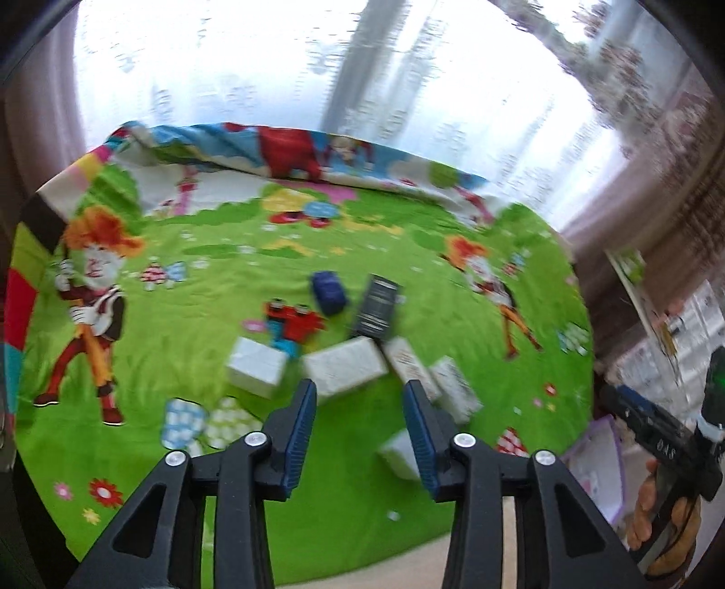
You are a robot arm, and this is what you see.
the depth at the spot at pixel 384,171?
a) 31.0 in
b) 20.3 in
b

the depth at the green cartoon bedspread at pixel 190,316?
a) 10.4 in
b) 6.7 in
a

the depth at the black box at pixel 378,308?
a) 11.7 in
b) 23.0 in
a

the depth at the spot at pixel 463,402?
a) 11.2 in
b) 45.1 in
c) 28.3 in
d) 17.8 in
a

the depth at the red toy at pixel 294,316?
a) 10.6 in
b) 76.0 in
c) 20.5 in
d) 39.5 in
a

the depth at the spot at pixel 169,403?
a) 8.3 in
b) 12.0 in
a

